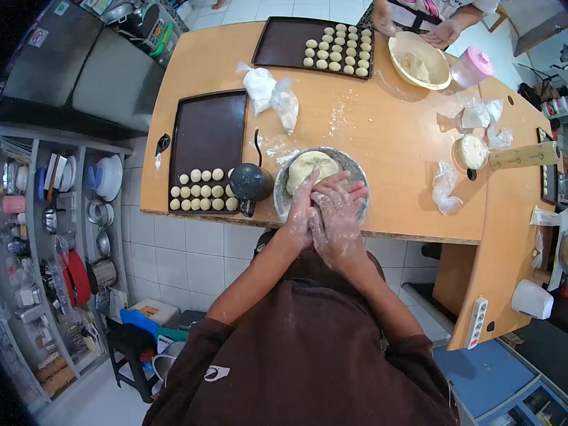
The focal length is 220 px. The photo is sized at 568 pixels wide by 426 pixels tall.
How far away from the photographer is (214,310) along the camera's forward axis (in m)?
0.33

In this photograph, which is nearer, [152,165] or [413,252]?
[152,165]

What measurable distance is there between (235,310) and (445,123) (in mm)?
778

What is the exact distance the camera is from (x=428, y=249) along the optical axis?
3.807 feet

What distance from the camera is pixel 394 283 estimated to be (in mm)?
1267

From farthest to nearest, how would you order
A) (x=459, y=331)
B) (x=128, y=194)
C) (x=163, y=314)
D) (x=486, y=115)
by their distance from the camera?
(x=128, y=194)
(x=163, y=314)
(x=459, y=331)
(x=486, y=115)

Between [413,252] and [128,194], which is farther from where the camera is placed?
[128,194]

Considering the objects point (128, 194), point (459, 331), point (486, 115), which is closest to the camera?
point (486, 115)

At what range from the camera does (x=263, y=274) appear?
35.2 centimetres

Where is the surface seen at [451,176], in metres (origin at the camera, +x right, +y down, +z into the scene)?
(0.464, -0.110, 0.475)

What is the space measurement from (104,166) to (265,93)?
1377 mm

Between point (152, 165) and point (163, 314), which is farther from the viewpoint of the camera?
point (163, 314)

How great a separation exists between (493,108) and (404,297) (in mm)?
1209

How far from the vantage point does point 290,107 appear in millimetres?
544

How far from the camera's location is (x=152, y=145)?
0.63 meters

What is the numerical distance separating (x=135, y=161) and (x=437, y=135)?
6.274ft

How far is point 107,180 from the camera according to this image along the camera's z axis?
1.17 metres

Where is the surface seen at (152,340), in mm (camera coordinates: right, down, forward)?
(-855, 780, 1016)

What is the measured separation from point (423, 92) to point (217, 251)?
1.40m

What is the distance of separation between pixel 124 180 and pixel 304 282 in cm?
171.1

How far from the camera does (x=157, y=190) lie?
0.63m

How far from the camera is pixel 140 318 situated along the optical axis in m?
1.12

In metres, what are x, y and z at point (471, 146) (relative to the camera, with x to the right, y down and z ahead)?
(0.590, -0.223, 0.481)
